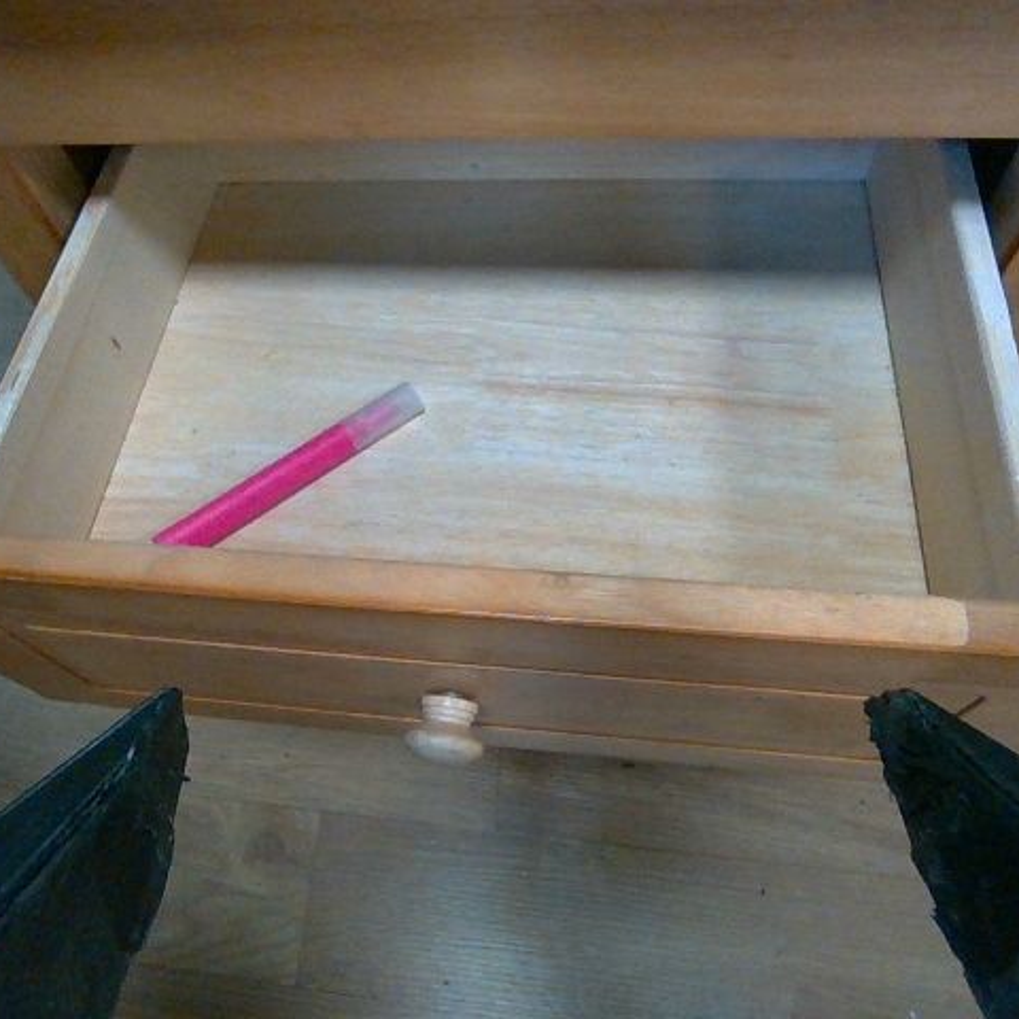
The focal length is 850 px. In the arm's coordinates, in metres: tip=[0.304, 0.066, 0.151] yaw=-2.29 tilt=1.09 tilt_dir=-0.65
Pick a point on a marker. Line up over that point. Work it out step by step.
Marker: at (289, 474)
Where the gripper would land: (564, 983)
Error right in the image: about -0.097 m
Error up in the image: about 0.162 m
Image right, in the arm's axes = (cos(yaw), sin(yaw)) = (cos(-2.29), sin(-2.29)) = (-0.659, -0.752)
Image up, in the arm's axes = (-sin(yaw), cos(yaw)) = (0.752, -0.659)
Move = error right * image right + error up * image up = -0.097 * (-0.659, -0.752) + 0.162 * (0.752, -0.659) = (0.186, -0.034) m
Goal = tip + move = (0.304, 0.066) + (0.186, -0.034) = (0.490, 0.032) m
Distance to move = sqrt(0.186^2 + (-0.034)^2) = 0.189 m
Lined up to begin with (within 0.02 m)? 0.189 >= 0.02, so no
